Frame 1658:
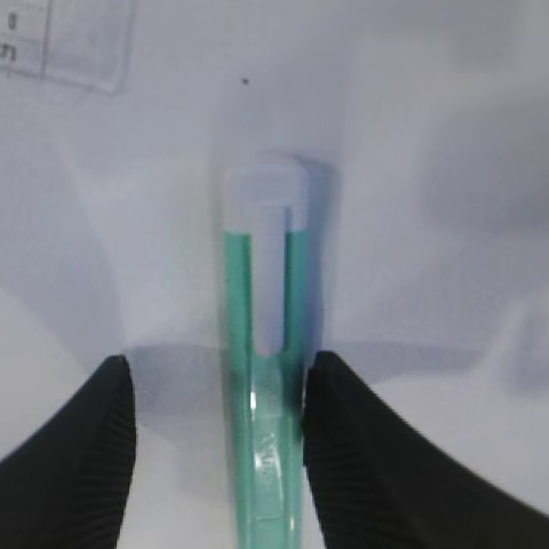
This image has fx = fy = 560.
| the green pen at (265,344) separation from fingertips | 1.7 cm |
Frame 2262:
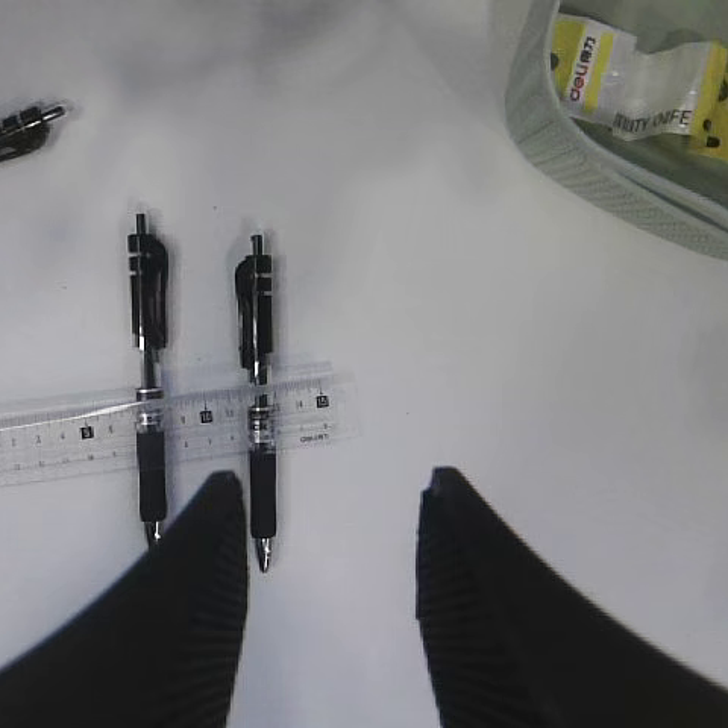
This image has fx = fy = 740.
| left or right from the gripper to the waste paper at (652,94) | right |
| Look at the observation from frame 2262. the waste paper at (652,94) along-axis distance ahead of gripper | 23.2 cm |
